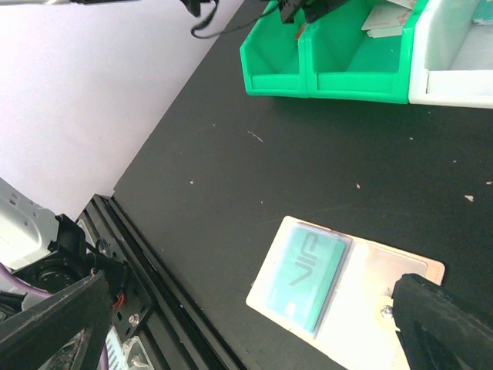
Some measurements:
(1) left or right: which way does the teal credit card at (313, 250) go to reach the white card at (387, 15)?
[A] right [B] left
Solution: A
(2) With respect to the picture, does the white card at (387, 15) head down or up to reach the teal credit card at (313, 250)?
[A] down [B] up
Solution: A
